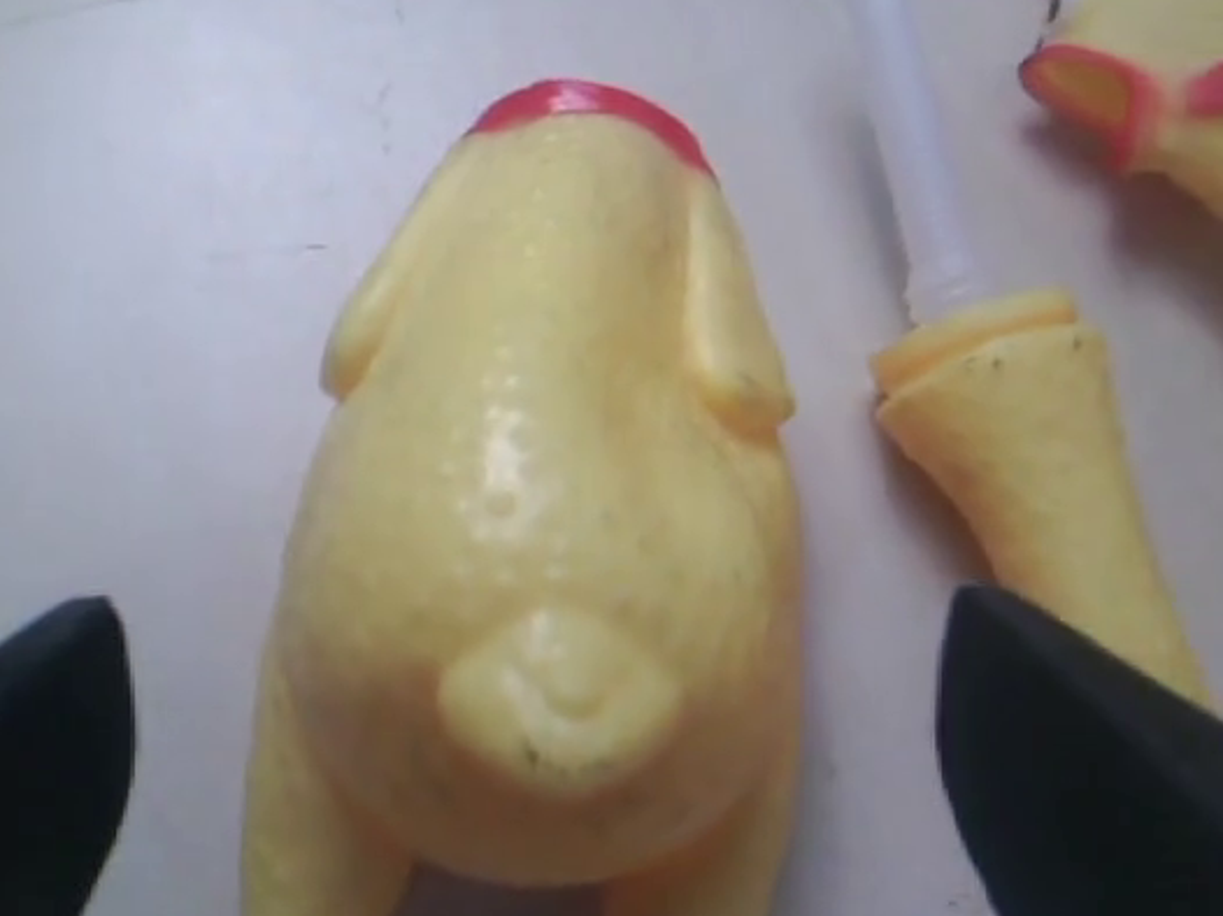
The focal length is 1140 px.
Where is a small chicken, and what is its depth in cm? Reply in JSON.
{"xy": [531, 666], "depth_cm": 12.8}
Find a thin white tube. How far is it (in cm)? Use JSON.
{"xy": [945, 282], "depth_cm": 21.6}
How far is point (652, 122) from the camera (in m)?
0.184
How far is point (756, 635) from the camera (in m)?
0.141
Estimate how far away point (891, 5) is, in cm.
26.1
